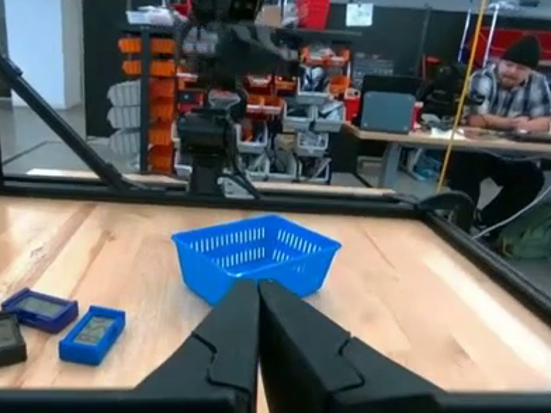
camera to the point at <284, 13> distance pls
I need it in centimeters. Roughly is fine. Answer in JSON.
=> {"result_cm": 215}
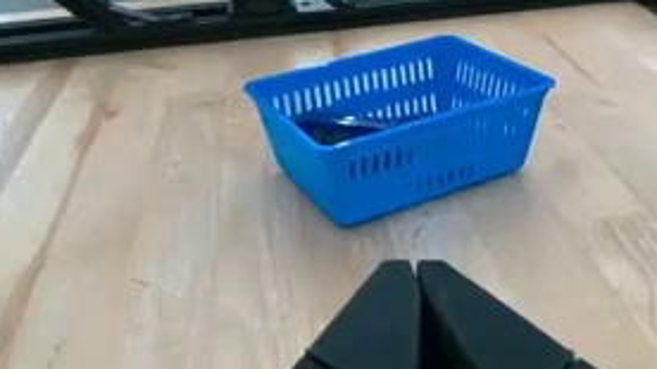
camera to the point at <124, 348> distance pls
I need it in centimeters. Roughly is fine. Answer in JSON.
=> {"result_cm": 35}
